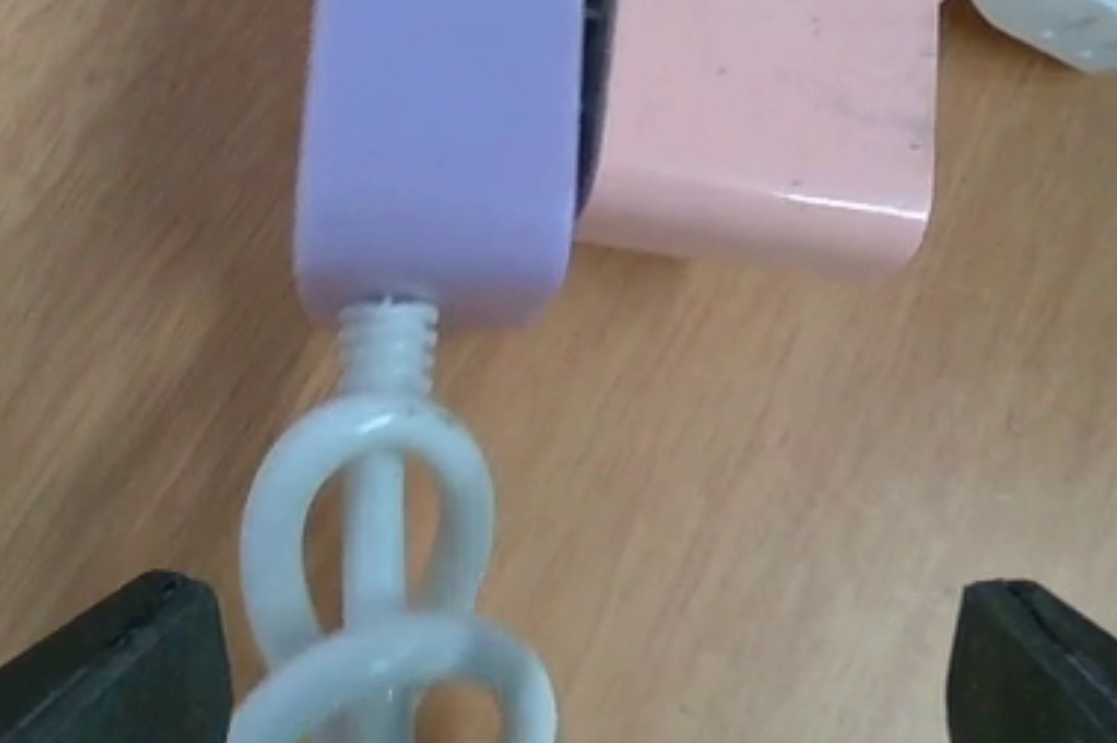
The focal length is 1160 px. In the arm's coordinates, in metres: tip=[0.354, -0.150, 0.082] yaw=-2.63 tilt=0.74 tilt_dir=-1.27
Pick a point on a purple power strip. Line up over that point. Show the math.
Purple power strip: pixel (437, 169)
Going straight down, the gripper lands at: (497, 602)
Offset right in the picture ≈ -0.013 m
Offset up in the picture ≈ 0.049 m
Picture right, in the arm's axes = (cos(yaw), sin(yaw)) = (cos(-2.63), sin(-2.63)) = (-0.872, -0.490)
Picture up, in the arm's axes = (-sin(yaw), cos(yaw)) = (0.490, -0.872)
Move = offset right × picture right + offset up × picture up = -0.013 × (-0.872, -0.490) + 0.049 × (0.490, -0.872) = (0.035, -0.036) m
New position = tip + move = (0.354, -0.150) + (0.035, -0.036) = (0.389, -0.186) m
Distance to move = √(0.035² + (-0.036)²) = 0.050 m
Lined up before the move (within 0.02 m)? 0.050 ≥ 0.02, so no
